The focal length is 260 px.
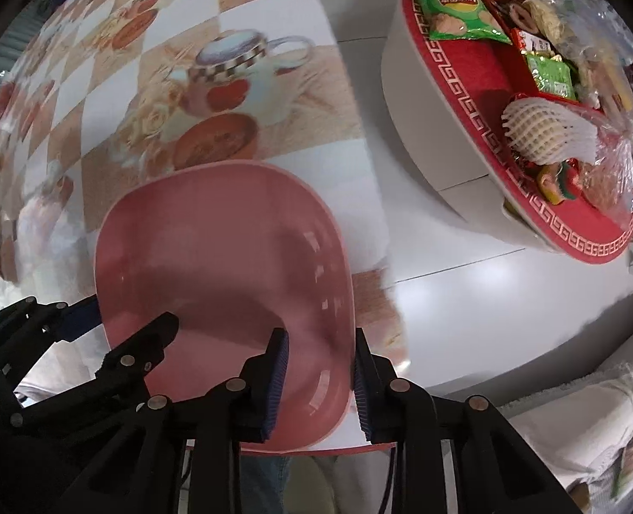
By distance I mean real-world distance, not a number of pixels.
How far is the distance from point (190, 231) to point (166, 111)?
0.424ft

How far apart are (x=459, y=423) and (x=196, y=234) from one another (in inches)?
6.40

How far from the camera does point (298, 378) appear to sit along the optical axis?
14.1cm

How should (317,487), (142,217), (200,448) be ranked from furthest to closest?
(317,487) → (142,217) → (200,448)

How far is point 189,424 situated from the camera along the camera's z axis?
62 millimetres

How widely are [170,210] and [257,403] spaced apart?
12.9 cm

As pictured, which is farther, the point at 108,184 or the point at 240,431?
the point at 108,184

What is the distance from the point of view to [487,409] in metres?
0.060

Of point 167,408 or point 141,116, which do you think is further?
point 141,116

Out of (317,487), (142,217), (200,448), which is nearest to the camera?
(200,448)

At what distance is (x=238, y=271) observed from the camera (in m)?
0.149

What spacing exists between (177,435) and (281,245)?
0.356 ft

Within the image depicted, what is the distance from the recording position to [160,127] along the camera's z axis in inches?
7.01

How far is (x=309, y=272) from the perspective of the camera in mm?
141

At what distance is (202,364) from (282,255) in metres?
0.090

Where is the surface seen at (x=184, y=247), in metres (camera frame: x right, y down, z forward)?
(-0.083, -0.007, 0.150)

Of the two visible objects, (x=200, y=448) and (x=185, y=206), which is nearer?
(x=200, y=448)

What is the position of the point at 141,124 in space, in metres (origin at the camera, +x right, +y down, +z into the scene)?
(-0.163, -0.125, 0.181)

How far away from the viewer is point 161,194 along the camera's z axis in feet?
0.464

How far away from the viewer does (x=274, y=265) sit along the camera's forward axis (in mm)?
146

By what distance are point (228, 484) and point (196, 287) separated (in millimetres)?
128

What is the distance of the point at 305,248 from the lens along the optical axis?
14.2 centimetres

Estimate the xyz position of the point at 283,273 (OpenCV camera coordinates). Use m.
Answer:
(-0.018, 0.009, 0.145)
